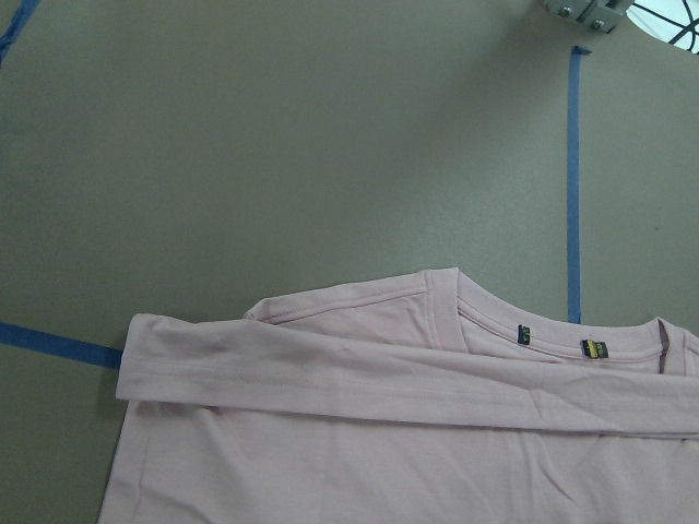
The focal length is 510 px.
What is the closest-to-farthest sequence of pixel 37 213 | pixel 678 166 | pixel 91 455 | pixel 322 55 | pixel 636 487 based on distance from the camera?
pixel 91 455, pixel 37 213, pixel 636 487, pixel 322 55, pixel 678 166

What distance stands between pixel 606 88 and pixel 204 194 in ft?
1.151

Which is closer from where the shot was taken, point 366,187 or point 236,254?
point 236,254

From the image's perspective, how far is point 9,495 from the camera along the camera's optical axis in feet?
0.761

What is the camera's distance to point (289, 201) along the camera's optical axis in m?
0.323

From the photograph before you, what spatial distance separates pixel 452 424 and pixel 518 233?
0.472ft

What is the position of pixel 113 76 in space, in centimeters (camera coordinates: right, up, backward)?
(-15.1, 12.0, -32.4)

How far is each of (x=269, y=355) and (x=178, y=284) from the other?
0.217 ft

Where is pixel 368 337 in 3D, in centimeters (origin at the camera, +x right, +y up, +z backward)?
(1.1, -4.3, -30.1)

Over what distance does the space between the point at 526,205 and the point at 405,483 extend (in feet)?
0.691

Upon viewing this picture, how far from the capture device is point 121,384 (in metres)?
0.253

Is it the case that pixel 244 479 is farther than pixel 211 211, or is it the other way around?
pixel 211 211

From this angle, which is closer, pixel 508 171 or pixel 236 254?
pixel 236 254

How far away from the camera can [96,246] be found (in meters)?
0.283

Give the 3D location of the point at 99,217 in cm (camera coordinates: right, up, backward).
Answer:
(-14.2, 2.7, -28.9)

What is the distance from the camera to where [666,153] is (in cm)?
42.4

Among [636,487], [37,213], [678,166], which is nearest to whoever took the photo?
[37,213]

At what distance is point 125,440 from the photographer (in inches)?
9.89

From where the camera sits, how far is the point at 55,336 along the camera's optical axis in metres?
0.262

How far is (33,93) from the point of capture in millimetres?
307

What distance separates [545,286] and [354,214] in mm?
140

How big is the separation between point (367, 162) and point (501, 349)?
15.2 cm

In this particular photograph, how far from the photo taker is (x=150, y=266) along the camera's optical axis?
28.6 centimetres
